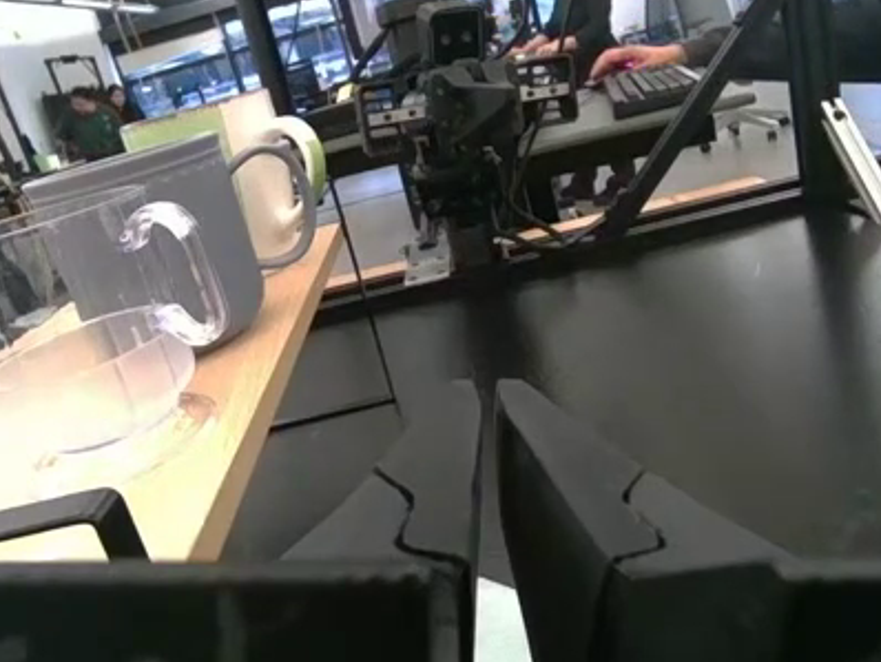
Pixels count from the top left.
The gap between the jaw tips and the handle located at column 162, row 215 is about 5.6 inches.
